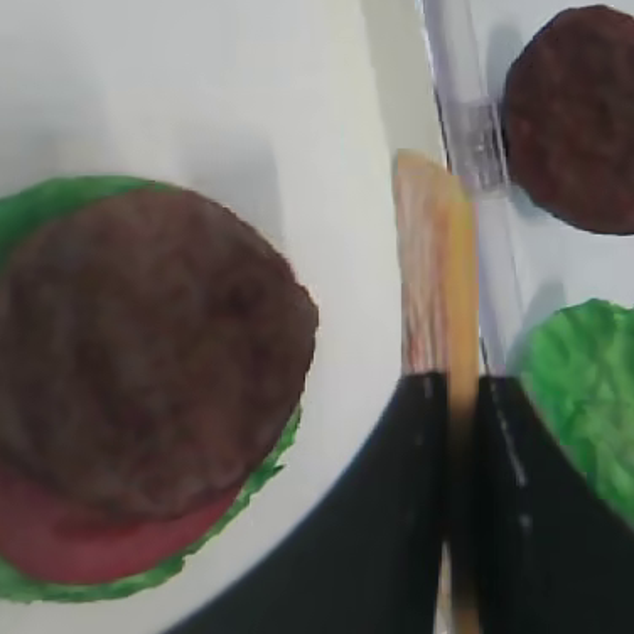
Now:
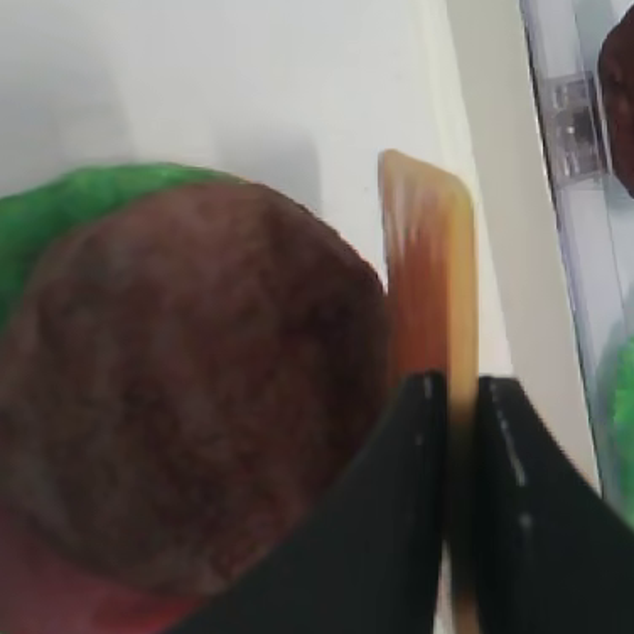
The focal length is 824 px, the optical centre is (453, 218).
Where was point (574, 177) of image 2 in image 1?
[484, 189]
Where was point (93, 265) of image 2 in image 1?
[52, 252]
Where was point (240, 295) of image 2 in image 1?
[170, 278]
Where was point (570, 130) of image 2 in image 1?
[480, 148]
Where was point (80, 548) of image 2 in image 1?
[41, 470]
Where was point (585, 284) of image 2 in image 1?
[494, 278]
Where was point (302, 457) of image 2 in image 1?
[222, 408]
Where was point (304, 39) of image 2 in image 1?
[239, 72]
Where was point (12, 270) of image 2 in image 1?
out of view
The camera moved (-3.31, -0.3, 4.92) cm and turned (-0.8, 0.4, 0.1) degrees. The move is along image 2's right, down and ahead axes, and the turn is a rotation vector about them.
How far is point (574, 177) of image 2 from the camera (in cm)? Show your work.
Same point in image 1: (484, 189)
Lens distortion: small
Without the rotation = (484, 189) rotated by (0.8, -0.4, -0.1) degrees = (478, 177)
Disparity in x = 478 − 574 = -96 px
Pixels from centre = 478 − 453 = 25 px
Depth = (focal length × move right − pixels from centre × move ahead) ÷ disparity = (824 × (-3.31) − 25 × 4.92) ÷ (-96) = (-2727.44 − 123) ÷ (-96) = -2850.44 ÷ (-96) = 29.7 cm
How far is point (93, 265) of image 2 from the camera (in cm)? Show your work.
Same point in image 1: (52, 252)
Lens distortion: small
Without the rotation = (52, 252) rotated by (0.8, -0.4, -0.1) degrees = (45, 241)
Disparity in x = 45 − 93 = -48 px
Pixels from centre = 45 − 453 = -408 px
Depth = (focal length × move right − pixels from centre × move ahead) ÷ disparity = (824 × (-3.31) − (-408) × 4.92) ÷ (-48) = (-2727.44 − (-2007.36)) ÷ (-48) = -720.08 ÷ (-48) = 15.0 cm
